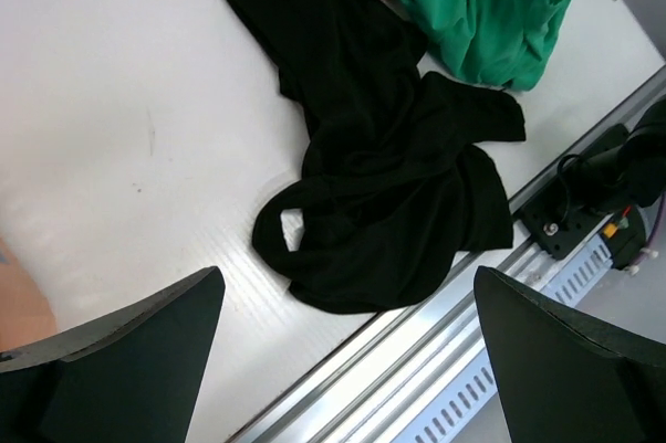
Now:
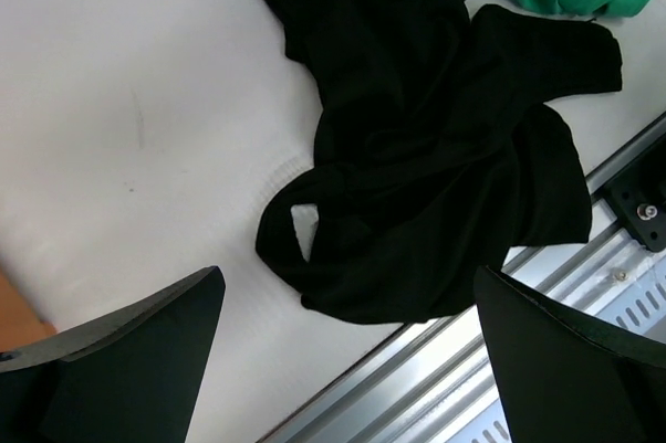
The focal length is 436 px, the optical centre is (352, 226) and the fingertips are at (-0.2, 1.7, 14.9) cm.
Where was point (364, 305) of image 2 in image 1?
[347, 289]
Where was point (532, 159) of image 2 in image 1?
[471, 180]
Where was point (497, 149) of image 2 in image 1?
[447, 169]
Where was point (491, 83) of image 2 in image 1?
[440, 121]
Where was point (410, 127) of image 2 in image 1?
[381, 151]
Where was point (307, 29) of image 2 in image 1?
[302, 72]
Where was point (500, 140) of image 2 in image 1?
[449, 162]
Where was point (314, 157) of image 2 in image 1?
[302, 171]
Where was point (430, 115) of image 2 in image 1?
[396, 142]
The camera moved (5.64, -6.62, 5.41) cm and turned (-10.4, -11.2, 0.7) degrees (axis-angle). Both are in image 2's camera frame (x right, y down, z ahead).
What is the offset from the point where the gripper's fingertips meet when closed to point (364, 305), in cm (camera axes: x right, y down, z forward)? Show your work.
In image 1: (347, 289)
Lens distortion: small
Without the rotation = (347, 289) rotated by (10.4, 11.2, -0.7) degrees = (433, 209)
Shift in y = 209 - 305 = -96 px
Pixels from centre = 209 - 226 = -17 px
Depth = (focal length * move down - pixels from centre * move ahead) / shift = (436 * (-6.62) - (-17) * 5.41) / (-96) = (-2886.32 - (-91.97)) / (-96) = -2794.35 / (-96) = 29.1 cm
Right of the camera = (x - centre x) * depth / focal length = (364 - 352) * 29.1 / 436 = 0.8 cm
Down from the camera = (y - centre y) * depth / focal length = (305 - 226) * 29.1 / 436 = 5.3 cm
Offset = (right, down, depth) - fingertips = (0.8, 5.3, 29.1) - (-0.2, 1.7, 14.9) = (1.0, 3.6, 14.2) cm
Between the fingers? no
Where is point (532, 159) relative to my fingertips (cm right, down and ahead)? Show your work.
In image 1: (471, 180)
Lens distortion: small
Without the rotation = (471, 180) rotated by (10.4, 11.2, -0.7) degrees = (575, 88)
Shift in y = 88 - 159 = -71 px
Pixels from centre = 88 - 226 = -138 px
Depth = (focal length * move down - pixels from centre * move ahead) / shift = (436 * (-6.62) - (-138) * 5.41) / (-71) = (-2886.32 - (-746.58)) / (-71) = -2139.74 / (-71) = 30.1 cm
Right of the camera ≈ 12.6 cm
Down from the camera ≈ -4.7 cm
Offset = (right, down, depth) - fingertips = (12.6, -4.7, 30.1) - (-0.2, 1.7, 14.9) = (12.8, -6.4, 15.2) cm
Between the fingers? no
